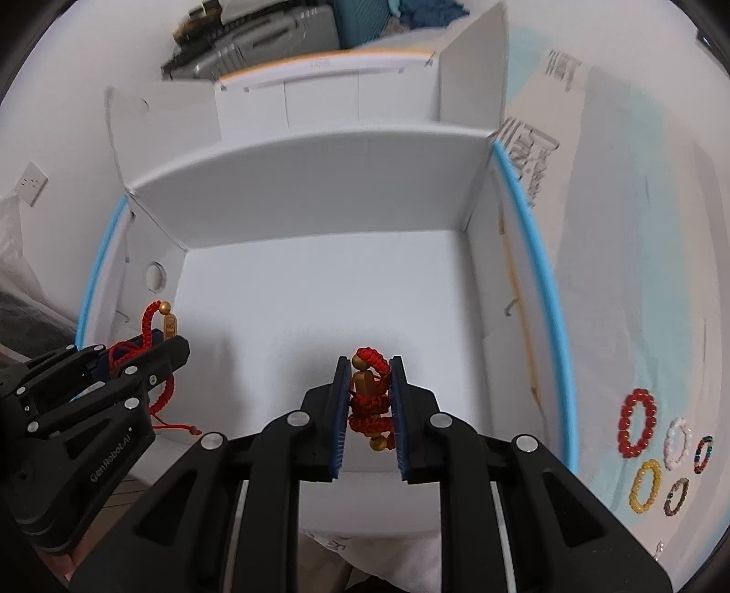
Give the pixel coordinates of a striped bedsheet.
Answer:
(639, 205)

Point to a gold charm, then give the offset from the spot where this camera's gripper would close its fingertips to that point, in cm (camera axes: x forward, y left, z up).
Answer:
(367, 388), offset (-2.3, 0.3, 0.1)

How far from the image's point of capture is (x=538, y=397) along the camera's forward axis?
12.7 cm

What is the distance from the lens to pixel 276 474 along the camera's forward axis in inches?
2.09

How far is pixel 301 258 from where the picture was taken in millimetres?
273

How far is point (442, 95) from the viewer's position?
0.310 meters

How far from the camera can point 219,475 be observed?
5.1 centimetres

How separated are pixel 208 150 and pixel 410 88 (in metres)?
0.294

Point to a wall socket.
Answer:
[31, 183]

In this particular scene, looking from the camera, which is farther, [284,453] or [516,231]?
[516,231]

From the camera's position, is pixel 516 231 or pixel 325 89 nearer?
pixel 516 231

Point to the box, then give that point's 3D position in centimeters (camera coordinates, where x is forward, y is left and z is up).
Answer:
[310,182], at (21.4, 5.1, 9.5)

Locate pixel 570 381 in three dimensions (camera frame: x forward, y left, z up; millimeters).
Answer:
(104, -93, -39)

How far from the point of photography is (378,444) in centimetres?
10.9

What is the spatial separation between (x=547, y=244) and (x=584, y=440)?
0.692 feet

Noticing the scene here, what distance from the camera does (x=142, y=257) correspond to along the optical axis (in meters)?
0.215

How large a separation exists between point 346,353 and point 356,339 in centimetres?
1.5

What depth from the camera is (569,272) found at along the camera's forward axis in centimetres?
25.0

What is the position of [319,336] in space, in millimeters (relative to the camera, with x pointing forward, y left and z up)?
(242, 47, -34)

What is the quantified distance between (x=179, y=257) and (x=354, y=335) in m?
0.234

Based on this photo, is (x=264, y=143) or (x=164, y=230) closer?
(x=264, y=143)
